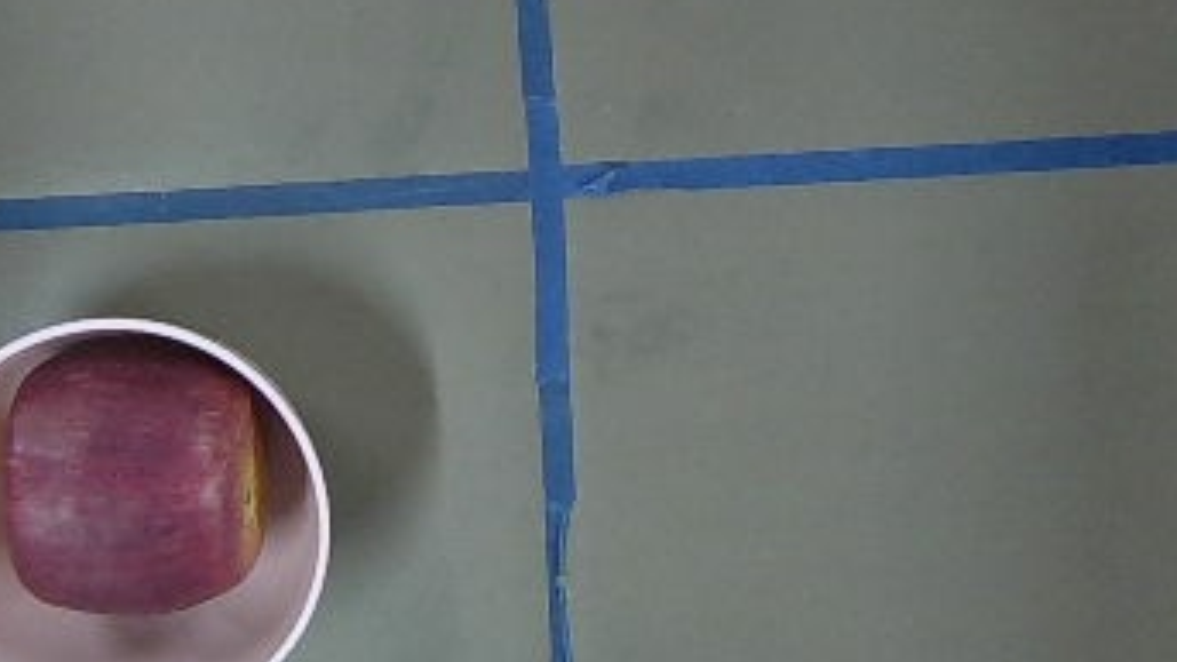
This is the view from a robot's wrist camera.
Give your best guess for how wide the apple is.
~0.072 m
At what distance from the camera does the apple appear?
~0.459 m
